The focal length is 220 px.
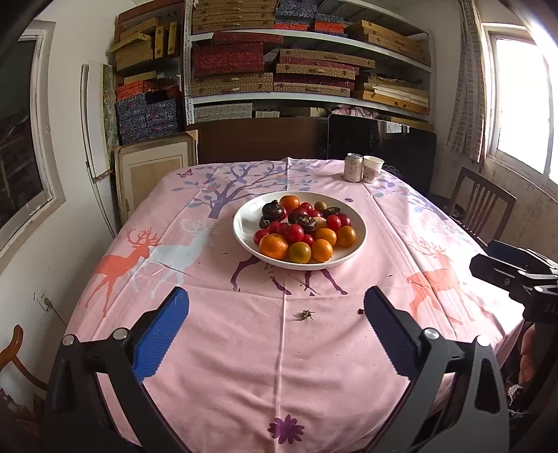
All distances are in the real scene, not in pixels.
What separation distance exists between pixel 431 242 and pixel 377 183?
343 millimetres

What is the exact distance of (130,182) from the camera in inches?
48.97

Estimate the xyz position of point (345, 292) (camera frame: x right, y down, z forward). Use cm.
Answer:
(10.5, 9.6, 30.5)

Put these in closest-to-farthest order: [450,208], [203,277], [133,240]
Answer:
[203,277] → [133,240] → [450,208]

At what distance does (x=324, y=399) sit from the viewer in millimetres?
164

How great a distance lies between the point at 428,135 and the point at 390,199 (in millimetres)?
1289

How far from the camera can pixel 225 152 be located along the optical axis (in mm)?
1345

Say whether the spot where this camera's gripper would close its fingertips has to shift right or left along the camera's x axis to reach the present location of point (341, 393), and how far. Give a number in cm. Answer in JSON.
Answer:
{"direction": "right", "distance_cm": 6.9}

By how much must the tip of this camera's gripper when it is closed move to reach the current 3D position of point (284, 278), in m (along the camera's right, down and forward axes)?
(0.014, 0.042, 0.201)

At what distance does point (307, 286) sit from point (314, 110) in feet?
4.575

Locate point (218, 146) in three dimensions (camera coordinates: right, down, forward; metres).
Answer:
(-0.381, -0.556, 1.323)

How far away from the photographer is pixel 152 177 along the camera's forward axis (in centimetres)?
126.9

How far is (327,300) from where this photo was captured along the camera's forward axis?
0.292 meters

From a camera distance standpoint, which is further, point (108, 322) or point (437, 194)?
point (437, 194)

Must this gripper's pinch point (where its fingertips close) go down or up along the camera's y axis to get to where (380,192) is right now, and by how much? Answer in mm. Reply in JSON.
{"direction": "up", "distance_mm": 150}

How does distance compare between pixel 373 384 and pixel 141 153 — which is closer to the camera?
pixel 373 384

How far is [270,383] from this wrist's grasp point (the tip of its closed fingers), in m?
0.139

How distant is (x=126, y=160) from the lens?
1.192 meters

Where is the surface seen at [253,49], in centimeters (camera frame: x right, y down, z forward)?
(-13.6, -108.8, 95.1)

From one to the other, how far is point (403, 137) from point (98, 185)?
2.228 meters

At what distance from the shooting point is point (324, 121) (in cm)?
130.2

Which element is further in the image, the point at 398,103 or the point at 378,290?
the point at 398,103

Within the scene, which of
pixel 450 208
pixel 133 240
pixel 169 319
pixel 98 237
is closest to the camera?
pixel 169 319

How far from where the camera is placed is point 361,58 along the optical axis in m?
1.129

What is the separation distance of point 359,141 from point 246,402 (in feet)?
4.905

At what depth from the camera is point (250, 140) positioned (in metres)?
1.329

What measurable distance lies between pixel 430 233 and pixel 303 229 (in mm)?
335
